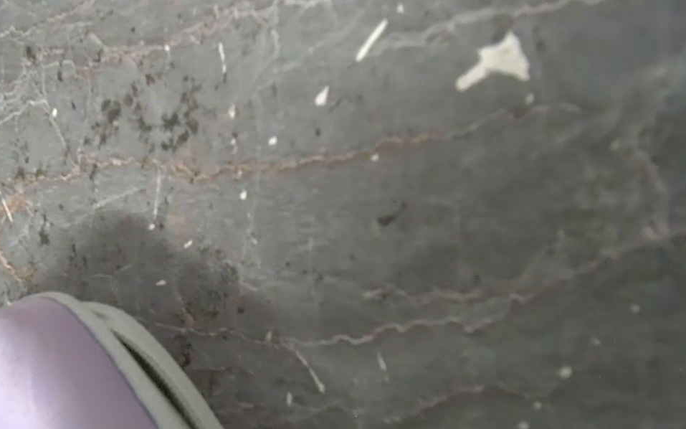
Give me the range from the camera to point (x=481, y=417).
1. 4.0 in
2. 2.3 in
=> 1. 4.0 in
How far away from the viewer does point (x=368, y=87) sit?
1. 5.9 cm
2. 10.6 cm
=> 2. 10.6 cm
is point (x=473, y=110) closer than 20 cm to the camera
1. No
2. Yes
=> 2. Yes
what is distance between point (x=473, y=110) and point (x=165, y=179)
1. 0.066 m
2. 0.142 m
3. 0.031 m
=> 1. 0.066 m
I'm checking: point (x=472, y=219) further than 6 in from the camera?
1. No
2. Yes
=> 1. No
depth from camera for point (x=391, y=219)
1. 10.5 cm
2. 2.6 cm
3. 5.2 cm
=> 1. 10.5 cm
